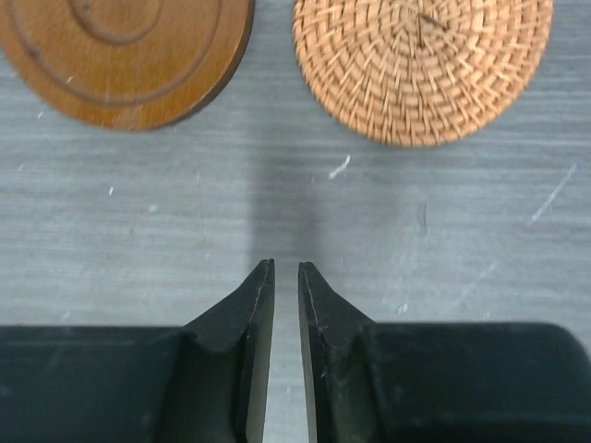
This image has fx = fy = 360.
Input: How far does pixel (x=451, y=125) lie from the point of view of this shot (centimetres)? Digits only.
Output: 14.7
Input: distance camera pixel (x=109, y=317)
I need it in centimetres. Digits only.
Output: 18.3
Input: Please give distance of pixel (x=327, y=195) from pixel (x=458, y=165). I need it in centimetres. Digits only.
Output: 5.8
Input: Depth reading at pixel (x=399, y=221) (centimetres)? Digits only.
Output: 16.2
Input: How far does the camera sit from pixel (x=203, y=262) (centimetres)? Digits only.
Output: 17.3
